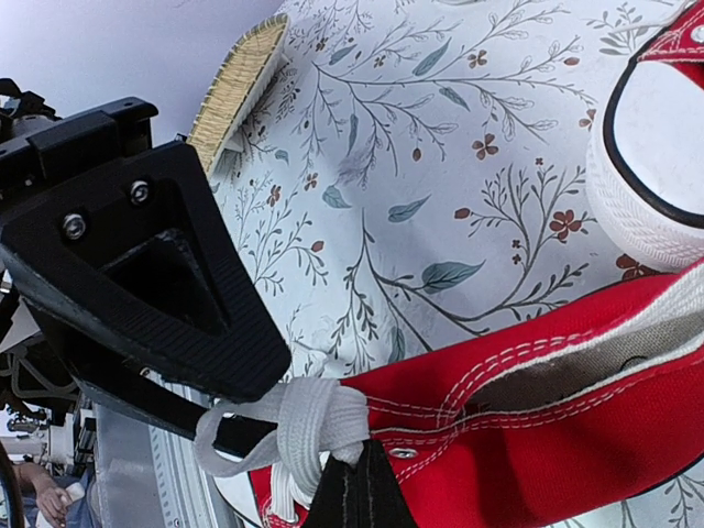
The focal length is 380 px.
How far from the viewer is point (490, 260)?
0.503 feet

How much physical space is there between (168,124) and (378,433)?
67.8 centimetres

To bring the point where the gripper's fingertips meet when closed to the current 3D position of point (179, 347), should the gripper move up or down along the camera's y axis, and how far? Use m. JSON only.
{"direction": "up", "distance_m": 0.035}

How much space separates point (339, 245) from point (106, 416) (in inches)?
24.83

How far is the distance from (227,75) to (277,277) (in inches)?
12.53

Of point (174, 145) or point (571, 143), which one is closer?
point (174, 145)

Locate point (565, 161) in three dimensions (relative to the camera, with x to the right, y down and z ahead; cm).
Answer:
(9.0, -4.3, 13.8)

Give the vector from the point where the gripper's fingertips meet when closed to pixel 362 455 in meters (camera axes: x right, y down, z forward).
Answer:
(0.001, -0.006, -0.013)

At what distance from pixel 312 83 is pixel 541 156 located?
8.98 inches

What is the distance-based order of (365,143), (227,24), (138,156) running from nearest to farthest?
(138,156)
(365,143)
(227,24)

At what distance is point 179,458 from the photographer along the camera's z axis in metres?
0.30

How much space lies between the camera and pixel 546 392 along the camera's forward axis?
84mm

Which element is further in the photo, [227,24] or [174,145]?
[227,24]

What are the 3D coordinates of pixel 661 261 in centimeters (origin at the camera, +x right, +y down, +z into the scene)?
(8.8, 0.0, 8.2)

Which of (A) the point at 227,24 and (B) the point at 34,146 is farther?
(A) the point at 227,24

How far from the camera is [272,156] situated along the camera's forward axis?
31.6cm

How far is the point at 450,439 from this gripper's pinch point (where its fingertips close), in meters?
0.03

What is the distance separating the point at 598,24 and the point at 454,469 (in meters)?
0.21

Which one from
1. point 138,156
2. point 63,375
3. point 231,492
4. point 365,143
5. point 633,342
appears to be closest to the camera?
point 633,342

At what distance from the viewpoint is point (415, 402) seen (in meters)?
0.10

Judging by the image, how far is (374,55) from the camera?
25.4cm

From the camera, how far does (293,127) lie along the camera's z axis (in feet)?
1.00

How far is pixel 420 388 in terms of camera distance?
0.10 metres

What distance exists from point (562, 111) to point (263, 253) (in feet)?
0.73

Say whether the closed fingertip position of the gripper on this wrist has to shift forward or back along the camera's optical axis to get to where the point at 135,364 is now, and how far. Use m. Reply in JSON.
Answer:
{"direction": "forward", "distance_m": 0.021}

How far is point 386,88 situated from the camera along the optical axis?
0.23 metres

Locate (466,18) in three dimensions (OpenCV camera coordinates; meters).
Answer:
(0.073, -0.157, 0.199)
